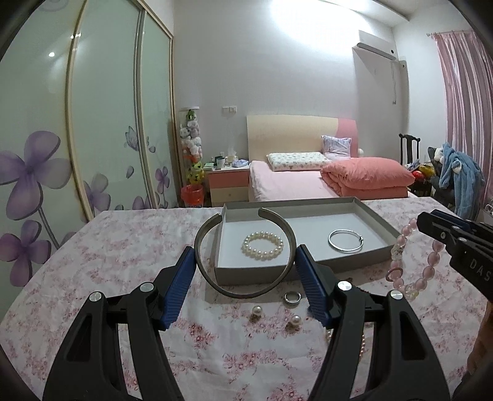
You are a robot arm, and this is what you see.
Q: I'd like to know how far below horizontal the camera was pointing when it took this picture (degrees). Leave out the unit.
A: 23
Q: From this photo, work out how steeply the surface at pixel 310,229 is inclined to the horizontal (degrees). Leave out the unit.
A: 1
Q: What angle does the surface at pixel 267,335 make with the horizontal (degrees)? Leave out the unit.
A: 0
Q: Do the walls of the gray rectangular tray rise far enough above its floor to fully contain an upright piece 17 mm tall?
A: yes
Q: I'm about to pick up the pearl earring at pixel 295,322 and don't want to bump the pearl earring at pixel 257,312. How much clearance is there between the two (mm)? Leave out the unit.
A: 33
